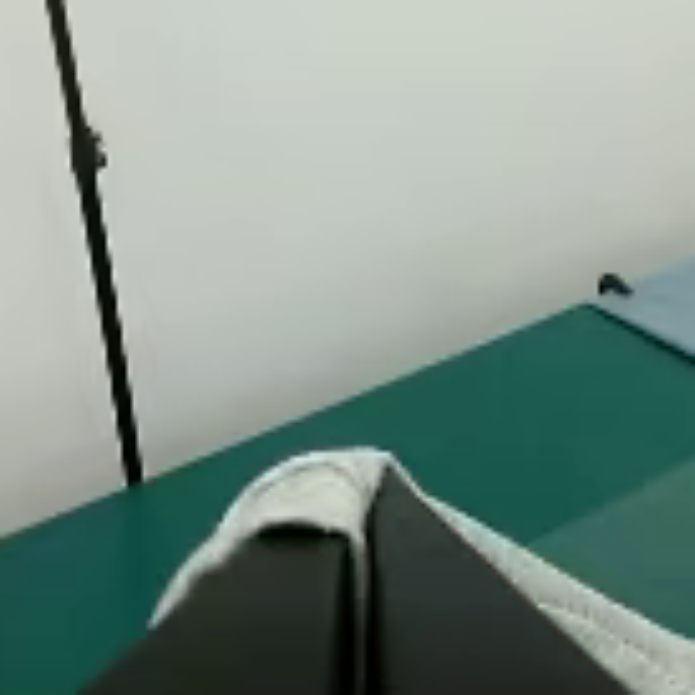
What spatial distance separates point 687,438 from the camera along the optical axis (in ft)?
4.19

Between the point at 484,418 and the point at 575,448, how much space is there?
0.357 feet

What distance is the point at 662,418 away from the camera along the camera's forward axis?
1314mm

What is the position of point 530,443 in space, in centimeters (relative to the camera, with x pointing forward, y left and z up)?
(127.7, -19.1, -10.1)

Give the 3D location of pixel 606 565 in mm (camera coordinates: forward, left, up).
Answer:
(1105, -233, -197)

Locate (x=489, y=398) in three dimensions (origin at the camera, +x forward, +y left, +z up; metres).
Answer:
(1.356, -0.158, -0.056)

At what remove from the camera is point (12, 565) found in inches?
44.52

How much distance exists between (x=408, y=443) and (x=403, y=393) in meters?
0.10

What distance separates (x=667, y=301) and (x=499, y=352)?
252 mm

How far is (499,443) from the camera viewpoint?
1278 mm

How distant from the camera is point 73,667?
101.8 centimetres

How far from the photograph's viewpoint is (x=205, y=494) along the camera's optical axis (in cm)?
121.8

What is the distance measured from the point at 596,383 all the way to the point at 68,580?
62.0 cm

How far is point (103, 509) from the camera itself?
47.26 inches

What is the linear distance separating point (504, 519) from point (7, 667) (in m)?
0.47

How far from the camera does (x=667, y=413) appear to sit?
1321 mm

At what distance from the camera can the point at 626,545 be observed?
1130mm
